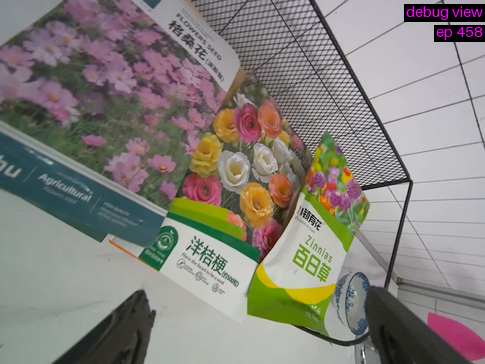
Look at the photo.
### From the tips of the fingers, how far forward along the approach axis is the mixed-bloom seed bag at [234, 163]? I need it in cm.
About 11.2cm

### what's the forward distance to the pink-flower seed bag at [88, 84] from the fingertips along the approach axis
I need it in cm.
About 7.5cm

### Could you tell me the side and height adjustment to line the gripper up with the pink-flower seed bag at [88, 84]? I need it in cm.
9.3cm left and 7.1cm up

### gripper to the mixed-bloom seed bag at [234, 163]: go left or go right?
Left

